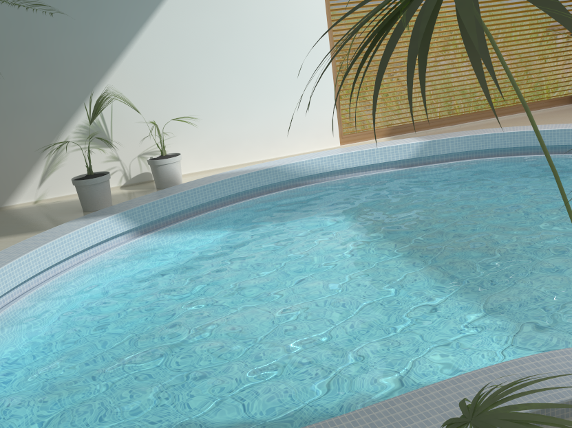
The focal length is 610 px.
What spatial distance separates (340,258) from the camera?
5095 mm

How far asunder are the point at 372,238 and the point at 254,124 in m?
3.24

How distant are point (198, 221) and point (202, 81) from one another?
2064 millimetres

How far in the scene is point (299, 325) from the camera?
4.01 meters

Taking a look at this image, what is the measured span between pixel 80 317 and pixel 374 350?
2.31 meters

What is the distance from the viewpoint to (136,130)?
7723mm

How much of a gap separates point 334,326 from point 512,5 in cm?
1242

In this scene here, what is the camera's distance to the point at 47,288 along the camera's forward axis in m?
5.32

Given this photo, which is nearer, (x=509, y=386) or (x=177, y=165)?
(x=509, y=386)

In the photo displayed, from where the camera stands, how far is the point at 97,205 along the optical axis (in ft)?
22.1

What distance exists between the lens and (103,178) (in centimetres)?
671

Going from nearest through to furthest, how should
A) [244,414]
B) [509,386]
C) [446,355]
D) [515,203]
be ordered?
[509,386] → [244,414] → [446,355] → [515,203]

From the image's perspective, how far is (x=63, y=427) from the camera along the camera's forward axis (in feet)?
10.6

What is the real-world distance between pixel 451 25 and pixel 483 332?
21.9 ft

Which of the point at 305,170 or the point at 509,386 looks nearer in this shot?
the point at 509,386

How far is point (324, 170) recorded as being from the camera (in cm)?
773

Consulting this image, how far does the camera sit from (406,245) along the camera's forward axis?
5185 mm

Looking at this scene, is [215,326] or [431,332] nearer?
[431,332]

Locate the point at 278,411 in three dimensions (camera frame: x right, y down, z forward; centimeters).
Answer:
(-4, 101, 312)

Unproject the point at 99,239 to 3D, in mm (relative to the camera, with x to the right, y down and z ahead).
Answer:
(-1820, 248, 6015)

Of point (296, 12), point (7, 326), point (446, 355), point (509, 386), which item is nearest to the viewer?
point (509, 386)

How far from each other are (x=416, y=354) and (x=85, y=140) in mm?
5486

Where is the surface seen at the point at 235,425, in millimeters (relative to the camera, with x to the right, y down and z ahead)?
(-253, 1055, 3053)
